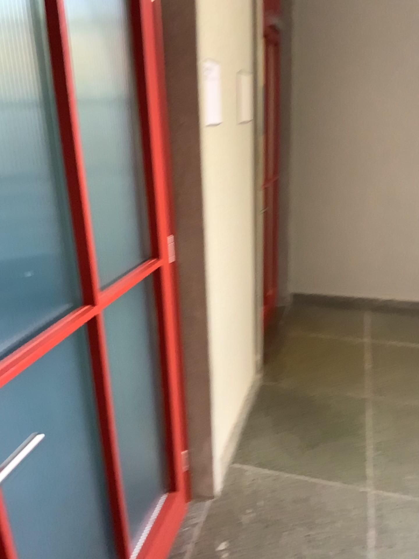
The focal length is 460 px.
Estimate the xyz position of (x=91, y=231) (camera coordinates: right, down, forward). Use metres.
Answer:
(-0.40, -0.16, 1.57)

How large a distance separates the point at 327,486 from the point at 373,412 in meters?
0.63

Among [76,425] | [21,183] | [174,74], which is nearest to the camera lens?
[21,183]

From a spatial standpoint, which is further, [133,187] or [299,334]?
[299,334]

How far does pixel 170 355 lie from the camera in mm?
1669

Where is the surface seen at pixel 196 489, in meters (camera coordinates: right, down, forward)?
(-0.06, 0.89, 1.95)

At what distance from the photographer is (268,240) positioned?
11.3 ft

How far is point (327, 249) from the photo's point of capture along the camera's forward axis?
3.87 metres

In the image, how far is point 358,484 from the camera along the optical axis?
2.02m

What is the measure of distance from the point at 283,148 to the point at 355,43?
0.87 m

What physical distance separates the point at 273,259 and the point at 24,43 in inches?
113

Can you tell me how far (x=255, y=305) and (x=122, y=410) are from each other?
1.33 m

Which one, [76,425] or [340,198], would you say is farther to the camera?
[340,198]

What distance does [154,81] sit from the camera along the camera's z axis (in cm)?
144

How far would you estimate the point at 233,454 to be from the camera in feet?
7.32

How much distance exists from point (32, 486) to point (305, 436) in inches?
65.2

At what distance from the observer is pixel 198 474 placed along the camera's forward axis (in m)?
1.93

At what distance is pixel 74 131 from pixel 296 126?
2951 mm

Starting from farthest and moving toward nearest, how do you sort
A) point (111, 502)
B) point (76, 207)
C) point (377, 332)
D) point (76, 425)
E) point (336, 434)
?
point (377, 332) → point (336, 434) → point (111, 502) → point (76, 425) → point (76, 207)

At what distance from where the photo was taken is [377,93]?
3.39 meters

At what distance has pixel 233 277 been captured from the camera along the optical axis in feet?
7.31

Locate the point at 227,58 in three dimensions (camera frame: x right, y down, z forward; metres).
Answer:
(0.07, -0.91, 1.94)
